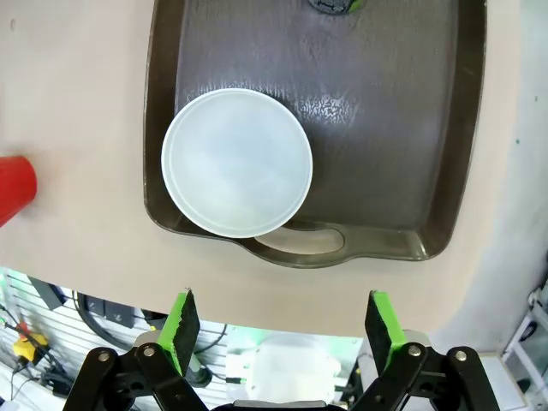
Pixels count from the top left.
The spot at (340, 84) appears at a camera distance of 0.246 m.
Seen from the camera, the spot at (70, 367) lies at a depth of 0.638 m.
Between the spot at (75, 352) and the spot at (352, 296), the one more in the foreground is the spot at (352, 296).
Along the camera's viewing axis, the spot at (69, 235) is 0.320 m out.
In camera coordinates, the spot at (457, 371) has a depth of 0.078 m.
